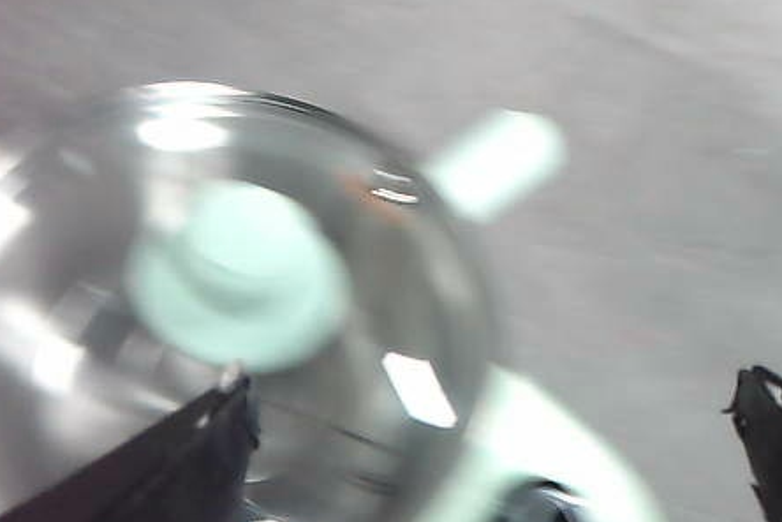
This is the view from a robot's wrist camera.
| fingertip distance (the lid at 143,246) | 12.9 cm |
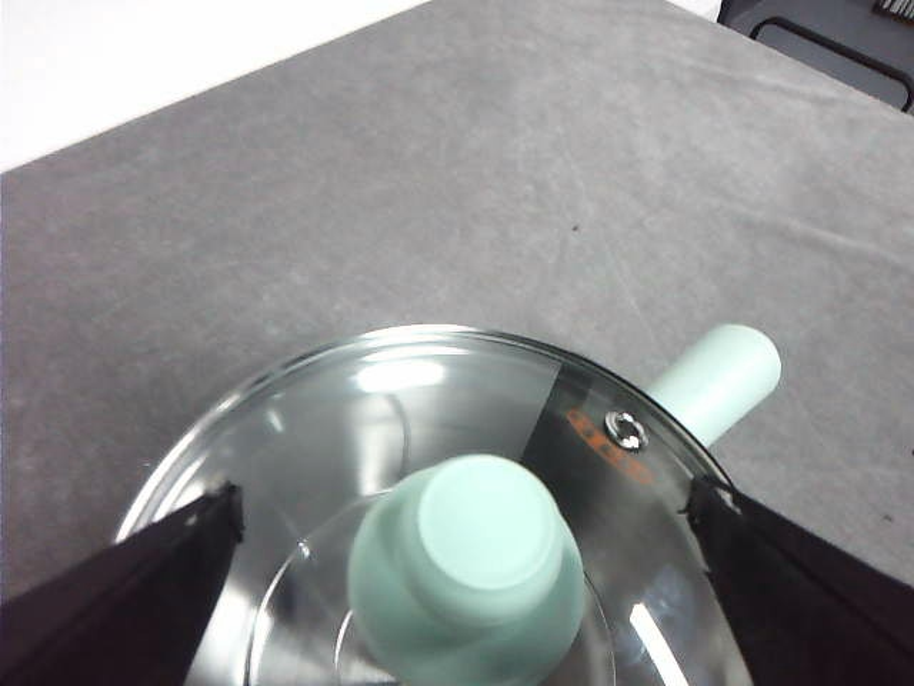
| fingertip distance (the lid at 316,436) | 6.2 cm |
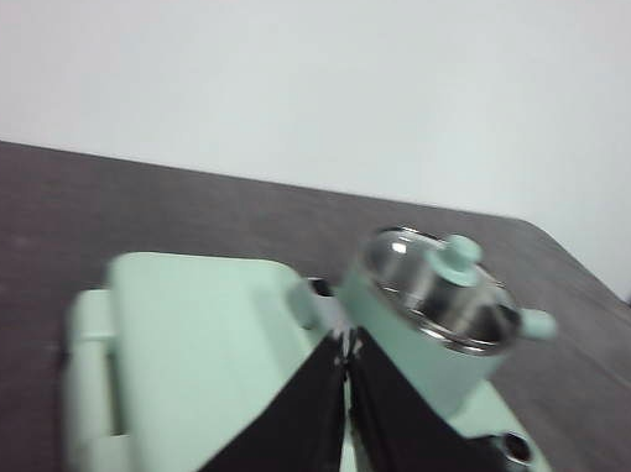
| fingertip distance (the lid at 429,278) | 36.1 cm |
